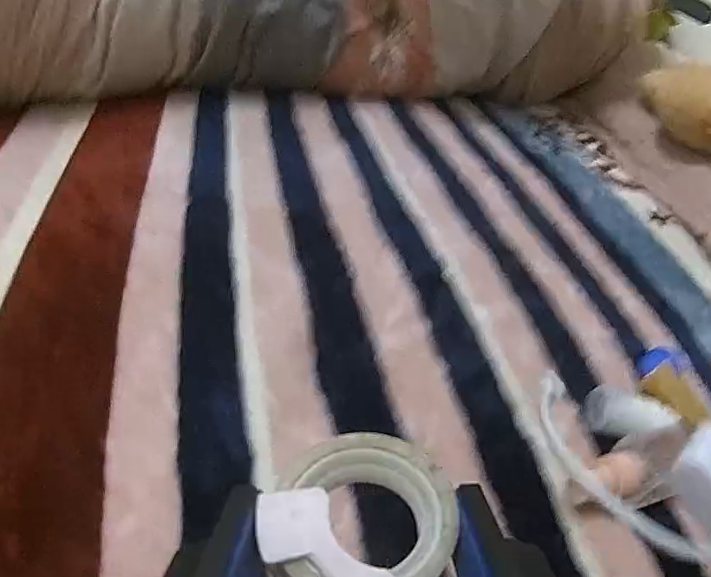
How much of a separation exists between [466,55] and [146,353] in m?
0.508

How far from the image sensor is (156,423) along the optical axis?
219 mm

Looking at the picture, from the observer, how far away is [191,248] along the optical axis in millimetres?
324

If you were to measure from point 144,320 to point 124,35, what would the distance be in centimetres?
33.3

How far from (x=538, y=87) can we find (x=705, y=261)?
13.43 inches

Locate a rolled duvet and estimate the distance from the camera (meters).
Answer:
(152, 0), 0.426 meters

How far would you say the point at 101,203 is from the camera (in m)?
0.349

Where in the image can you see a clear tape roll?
[403,494]

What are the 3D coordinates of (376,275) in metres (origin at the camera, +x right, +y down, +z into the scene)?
(0.013, -0.009, 0.334)

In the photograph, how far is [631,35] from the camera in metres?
0.601

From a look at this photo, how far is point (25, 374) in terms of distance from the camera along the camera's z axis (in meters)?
0.222

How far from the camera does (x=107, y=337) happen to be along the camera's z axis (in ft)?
0.827

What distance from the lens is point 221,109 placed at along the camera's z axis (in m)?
0.514

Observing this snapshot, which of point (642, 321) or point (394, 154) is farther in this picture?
point (394, 154)

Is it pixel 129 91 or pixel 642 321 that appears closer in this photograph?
pixel 642 321

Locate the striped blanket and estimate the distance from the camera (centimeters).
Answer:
(13, 381), 21.7 centimeters

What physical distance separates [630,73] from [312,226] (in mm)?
601

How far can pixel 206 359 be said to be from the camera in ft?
0.832

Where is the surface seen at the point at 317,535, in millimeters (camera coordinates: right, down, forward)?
(-8, 48, 96)

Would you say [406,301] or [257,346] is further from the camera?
[406,301]
